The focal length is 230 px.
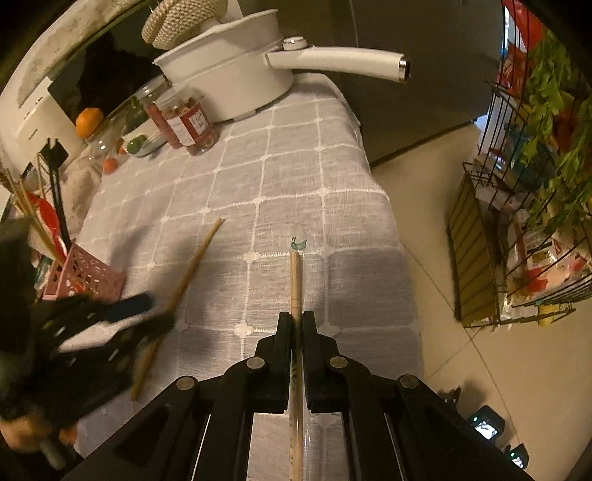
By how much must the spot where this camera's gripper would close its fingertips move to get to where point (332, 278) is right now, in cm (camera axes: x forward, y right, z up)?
(5.8, 2.8, 2.1)

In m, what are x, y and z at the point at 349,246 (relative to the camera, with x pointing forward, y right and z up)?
(0.197, 0.045, 0.012)

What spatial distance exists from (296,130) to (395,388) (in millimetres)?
315

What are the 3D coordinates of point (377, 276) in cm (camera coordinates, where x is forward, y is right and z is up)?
(17.9, 6.6, -1.3)

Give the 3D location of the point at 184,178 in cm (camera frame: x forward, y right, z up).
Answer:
(29.9, -17.0, 12.4)

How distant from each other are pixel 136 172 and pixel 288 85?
1.127 ft

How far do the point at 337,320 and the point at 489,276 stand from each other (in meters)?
0.280

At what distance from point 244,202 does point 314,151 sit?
0.345ft

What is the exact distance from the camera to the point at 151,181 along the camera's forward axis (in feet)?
1.062

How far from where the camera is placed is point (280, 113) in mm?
311

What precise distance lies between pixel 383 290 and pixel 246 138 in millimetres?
282

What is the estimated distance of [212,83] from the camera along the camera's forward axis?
0.822 feet

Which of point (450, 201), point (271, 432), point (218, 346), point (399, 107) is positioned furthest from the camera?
point (450, 201)

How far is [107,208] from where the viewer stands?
337 millimetres

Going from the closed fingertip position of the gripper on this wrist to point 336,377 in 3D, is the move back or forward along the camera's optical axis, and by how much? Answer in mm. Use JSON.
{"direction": "back", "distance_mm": 56}

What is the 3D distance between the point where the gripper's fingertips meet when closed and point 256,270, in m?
0.092

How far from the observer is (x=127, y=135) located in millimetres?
309

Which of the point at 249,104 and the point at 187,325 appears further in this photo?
the point at 249,104

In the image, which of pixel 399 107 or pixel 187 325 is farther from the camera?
pixel 399 107

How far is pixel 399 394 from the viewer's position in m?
0.062

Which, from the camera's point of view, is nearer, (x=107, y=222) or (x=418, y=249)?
(x=107, y=222)

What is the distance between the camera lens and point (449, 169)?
1.884 ft

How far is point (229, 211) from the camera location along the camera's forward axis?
247 mm

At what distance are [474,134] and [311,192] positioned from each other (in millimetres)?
941

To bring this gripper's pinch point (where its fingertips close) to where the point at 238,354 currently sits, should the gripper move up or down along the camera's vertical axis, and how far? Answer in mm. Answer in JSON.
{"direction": "down", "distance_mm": 43}

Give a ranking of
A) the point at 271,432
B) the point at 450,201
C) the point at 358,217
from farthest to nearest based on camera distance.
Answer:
1. the point at 450,201
2. the point at 358,217
3. the point at 271,432

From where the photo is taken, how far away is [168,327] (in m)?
0.155
